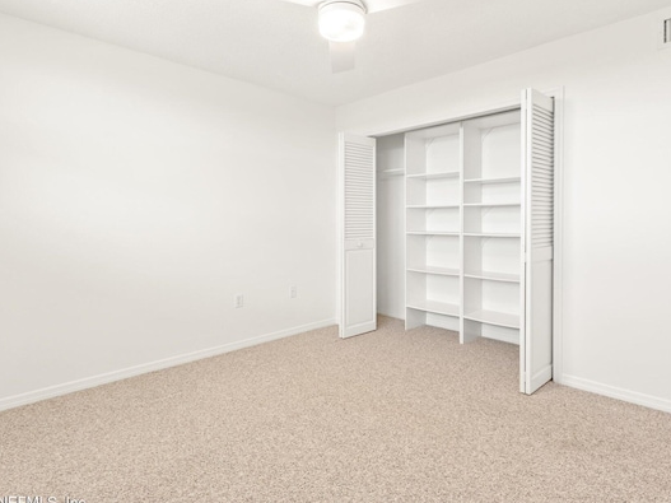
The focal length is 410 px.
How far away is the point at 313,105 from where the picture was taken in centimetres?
473

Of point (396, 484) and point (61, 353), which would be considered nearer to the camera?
point (396, 484)

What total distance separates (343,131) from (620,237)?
2.97 m

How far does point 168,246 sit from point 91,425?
152 cm

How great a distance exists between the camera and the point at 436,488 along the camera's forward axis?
187 cm

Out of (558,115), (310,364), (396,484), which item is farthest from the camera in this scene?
(310,364)

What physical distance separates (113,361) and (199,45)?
2.57 meters

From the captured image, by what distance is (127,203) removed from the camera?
3374mm

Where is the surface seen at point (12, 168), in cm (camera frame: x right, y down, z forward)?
(-217, -56, 285)

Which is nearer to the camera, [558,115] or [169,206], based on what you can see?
[558,115]

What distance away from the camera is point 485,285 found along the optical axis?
421 centimetres

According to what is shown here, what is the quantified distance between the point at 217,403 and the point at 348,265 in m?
1.99

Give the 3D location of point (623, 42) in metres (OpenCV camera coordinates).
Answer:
(1.97, -1.43, 2.74)

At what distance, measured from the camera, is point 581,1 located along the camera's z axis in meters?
2.53

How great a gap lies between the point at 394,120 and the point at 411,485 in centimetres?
350

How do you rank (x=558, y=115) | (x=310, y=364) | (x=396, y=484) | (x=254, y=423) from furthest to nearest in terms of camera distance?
(x=310, y=364) → (x=558, y=115) → (x=254, y=423) → (x=396, y=484)

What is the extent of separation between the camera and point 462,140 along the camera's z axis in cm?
391

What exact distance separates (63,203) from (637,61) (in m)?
4.12

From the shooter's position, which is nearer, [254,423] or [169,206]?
[254,423]

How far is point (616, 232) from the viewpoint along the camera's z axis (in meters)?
2.78

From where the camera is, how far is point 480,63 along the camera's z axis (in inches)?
140

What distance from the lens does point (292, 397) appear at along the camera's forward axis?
9.57 ft

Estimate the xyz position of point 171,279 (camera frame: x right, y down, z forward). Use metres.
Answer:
(-1.43, 0.25, 3.64)
